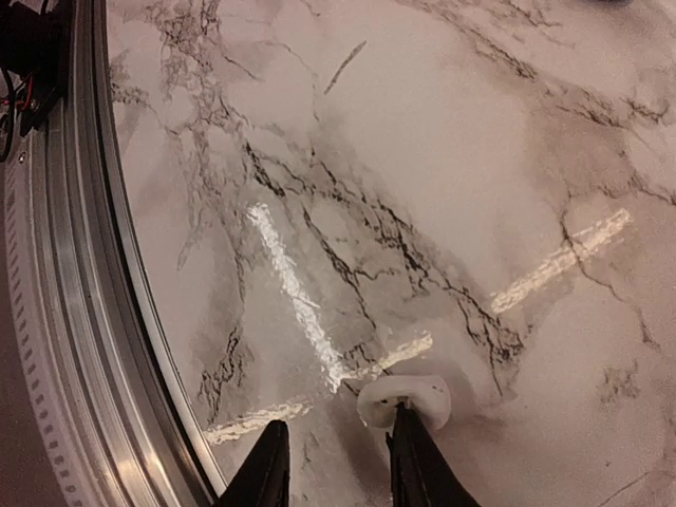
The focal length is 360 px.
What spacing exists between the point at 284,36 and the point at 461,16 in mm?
77

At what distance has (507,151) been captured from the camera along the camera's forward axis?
0.106 metres

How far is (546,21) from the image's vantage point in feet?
0.344

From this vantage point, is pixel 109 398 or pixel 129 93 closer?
pixel 109 398

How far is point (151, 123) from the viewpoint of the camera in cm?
16.7

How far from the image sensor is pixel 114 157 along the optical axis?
0.175 meters

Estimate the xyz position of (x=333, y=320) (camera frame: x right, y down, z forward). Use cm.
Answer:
(0.1, 2.3, 11.9)

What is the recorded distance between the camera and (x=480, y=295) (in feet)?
0.341

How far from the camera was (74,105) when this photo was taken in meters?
0.206

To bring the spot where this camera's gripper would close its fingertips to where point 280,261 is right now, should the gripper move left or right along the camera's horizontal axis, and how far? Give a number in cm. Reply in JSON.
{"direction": "left", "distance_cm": 1.9}

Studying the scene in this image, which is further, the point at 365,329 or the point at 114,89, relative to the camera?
the point at 114,89

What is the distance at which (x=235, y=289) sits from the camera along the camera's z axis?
0.439ft

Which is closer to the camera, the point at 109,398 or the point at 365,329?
the point at 365,329

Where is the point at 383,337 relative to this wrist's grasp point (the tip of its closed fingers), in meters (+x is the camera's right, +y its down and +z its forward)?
(0.016, -0.024, 0.019)

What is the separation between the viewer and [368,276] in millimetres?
117

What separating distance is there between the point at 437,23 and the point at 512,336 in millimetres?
118

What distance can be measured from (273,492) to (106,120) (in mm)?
218

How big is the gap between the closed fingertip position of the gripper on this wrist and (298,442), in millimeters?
31

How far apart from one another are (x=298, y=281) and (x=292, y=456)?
0.064 m

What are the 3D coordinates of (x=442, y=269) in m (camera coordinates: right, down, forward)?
(0.035, 0.006, 0.109)

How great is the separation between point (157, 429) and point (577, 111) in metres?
0.213

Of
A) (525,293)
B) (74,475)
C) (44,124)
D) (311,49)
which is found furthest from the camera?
(44,124)

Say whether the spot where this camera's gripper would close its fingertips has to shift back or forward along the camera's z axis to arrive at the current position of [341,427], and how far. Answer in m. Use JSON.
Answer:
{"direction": "forward", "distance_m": 0.019}

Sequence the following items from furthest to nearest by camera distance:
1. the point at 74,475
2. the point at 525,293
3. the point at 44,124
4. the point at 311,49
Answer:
the point at 44,124 → the point at 74,475 → the point at 311,49 → the point at 525,293

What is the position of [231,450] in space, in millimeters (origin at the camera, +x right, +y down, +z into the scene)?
(-38, 78, 125)

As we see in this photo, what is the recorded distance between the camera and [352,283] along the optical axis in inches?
4.67
